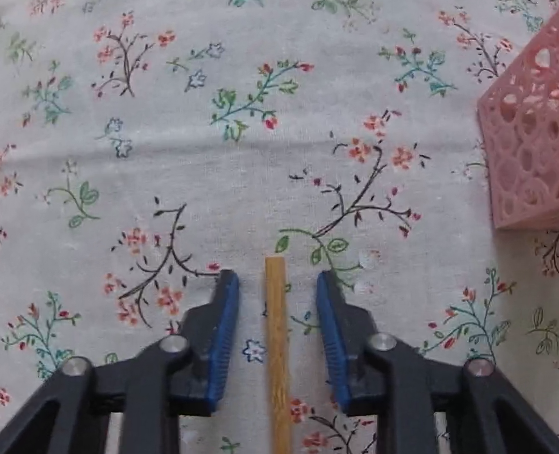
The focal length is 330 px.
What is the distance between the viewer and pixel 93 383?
64 mm

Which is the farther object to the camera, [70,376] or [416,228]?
[416,228]

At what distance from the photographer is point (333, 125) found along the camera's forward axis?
136mm

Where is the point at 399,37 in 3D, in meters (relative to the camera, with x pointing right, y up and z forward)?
(0.063, 0.097, 0.143)

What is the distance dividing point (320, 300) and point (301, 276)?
0.050 ft

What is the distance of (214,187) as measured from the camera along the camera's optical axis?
13.2 cm

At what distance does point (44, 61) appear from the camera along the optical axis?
0.459ft

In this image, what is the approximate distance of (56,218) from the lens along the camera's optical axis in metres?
0.13

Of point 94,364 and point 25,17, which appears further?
point 25,17

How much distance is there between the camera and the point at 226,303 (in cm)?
10.3

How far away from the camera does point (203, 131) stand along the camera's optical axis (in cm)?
13.5

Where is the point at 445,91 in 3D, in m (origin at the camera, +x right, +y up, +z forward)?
(0.083, 0.065, 0.139)

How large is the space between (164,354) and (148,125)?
0.10 metres

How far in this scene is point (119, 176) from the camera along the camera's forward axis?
132 mm

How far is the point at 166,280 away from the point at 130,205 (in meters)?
0.04

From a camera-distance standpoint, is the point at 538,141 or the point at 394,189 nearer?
the point at 538,141

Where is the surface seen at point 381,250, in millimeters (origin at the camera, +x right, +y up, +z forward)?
(41, -10, 128)

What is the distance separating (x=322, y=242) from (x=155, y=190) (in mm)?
71

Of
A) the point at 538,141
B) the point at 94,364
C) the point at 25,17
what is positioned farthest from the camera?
the point at 25,17

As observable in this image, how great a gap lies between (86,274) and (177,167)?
0.06 metres

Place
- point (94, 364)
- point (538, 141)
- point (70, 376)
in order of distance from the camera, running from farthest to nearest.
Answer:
1. point (94, 364)
2. point (538, 141)
3. point (70, 376)

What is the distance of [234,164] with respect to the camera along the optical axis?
13.3 centimetres

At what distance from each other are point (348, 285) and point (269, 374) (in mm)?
47
